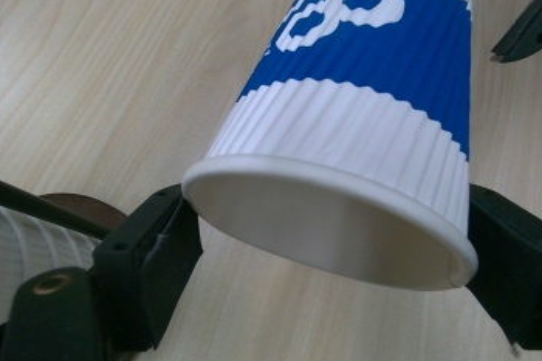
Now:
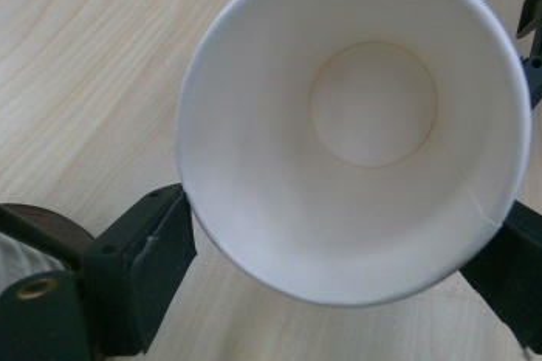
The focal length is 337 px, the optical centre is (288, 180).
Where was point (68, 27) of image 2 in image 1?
[83, 22]
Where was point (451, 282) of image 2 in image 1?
hidden
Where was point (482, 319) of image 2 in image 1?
hidden
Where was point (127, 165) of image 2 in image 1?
[151, 149]
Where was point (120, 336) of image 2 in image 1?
on the gripper
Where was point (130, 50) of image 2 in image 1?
[142, 38]
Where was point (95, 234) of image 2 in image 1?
[129, 215]
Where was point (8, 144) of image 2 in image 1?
[47, 140]
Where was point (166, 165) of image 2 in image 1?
[185, 146]
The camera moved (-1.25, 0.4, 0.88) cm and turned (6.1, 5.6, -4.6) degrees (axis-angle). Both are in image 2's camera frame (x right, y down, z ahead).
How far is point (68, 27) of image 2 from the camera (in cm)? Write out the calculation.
Match in image 1: (83, 22)
Lens distortion: small
Without the rotation = (83, 22) rotated by (-6.1, -5.6, 4.6) degrees = (59, 38)
Parallax in y = 38 - 27 = 11 px
Pixels from centre = 38 - 180 = -142 px
Depth = (focal length * move down - pixels from centre * move ahead) / parallax = (337 * 0.4 - (-142) * 0.88) / 11 = (134.8 - (-124.96)) / 11 = 259.76 / 11 = 23.6 cm
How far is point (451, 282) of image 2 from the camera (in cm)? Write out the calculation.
Match in image 1: hidden, so can't triangulate
Estimated depth ≈ 18.7 cm
